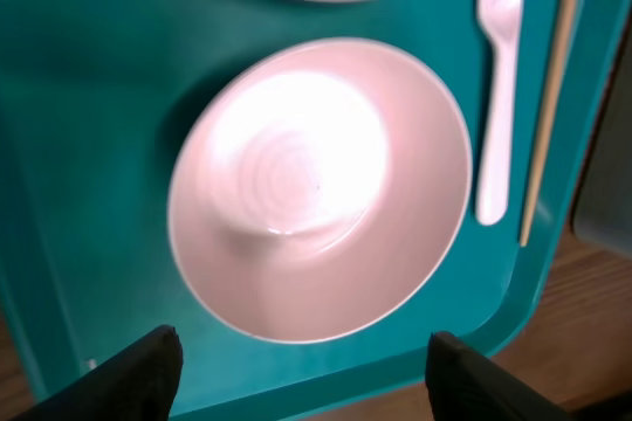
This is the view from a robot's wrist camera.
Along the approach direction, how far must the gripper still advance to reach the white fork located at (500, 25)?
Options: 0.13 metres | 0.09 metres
0.13 metres
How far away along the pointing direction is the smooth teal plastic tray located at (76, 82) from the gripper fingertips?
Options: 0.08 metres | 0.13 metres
0.08 metres
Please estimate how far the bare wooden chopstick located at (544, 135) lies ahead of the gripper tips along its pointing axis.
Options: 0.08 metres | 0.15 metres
0.15 metres
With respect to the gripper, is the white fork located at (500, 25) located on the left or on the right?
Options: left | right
right
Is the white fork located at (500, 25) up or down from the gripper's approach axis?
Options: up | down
up
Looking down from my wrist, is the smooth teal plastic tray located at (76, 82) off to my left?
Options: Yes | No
Yes
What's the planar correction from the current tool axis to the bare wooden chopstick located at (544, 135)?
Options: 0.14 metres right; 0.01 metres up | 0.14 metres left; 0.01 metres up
0.14 metres right; 0.01 metres up
